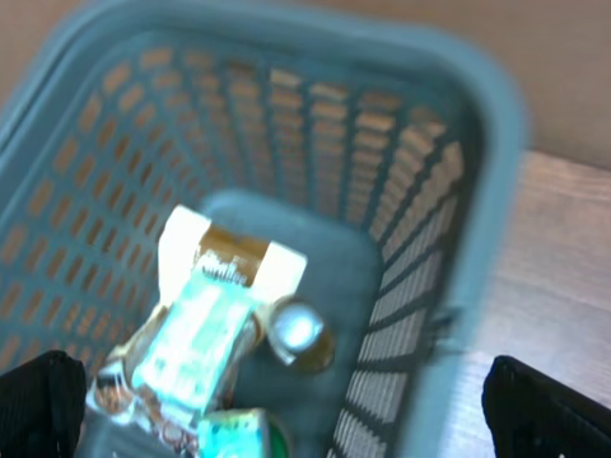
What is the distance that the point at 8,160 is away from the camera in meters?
0.240

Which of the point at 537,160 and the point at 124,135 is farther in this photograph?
the point at 537,160

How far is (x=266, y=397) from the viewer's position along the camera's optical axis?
41.7 cm

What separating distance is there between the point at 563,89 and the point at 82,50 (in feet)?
1.496

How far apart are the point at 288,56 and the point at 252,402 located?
32.6 cm

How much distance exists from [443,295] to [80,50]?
0.885 feet

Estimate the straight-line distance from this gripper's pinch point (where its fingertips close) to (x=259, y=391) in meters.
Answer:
0.352

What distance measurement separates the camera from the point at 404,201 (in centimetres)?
35.3

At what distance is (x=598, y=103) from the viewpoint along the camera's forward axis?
0.447m

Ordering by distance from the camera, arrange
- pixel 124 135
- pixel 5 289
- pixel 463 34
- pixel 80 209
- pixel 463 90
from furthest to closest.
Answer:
pixel 463 34 → pixel 124 135 → pixel 80 209 → pixel 5 289 → pixel 463 90

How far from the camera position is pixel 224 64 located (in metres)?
0.297

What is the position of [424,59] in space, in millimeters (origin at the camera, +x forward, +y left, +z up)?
(240, -67, 97)

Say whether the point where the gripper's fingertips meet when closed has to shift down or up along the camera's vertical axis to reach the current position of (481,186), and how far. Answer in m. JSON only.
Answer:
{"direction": "up", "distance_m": 0.055}

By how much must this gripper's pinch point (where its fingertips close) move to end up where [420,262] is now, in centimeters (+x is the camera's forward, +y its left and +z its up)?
(18.1, -8.2, 1.2)

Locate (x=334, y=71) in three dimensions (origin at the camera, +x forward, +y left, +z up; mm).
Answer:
(270, -18, 102)

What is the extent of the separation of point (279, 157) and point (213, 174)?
0.340 feet

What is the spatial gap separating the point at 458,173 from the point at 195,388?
28.6 centimetres

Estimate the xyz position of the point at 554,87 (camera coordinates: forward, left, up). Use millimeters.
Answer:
(450, -260, 149)

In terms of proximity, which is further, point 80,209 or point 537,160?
point 537,160

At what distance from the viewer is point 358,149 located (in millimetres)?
338

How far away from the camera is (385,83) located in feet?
0.867

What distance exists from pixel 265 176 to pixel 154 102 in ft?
0.456

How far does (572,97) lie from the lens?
453mm

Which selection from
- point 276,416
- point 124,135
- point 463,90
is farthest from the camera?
point 276,416

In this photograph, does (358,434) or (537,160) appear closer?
(358,434)

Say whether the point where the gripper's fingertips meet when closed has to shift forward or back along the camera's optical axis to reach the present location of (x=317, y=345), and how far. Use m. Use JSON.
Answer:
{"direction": "forward", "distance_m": 0.192}

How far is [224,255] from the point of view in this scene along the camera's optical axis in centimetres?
43.0
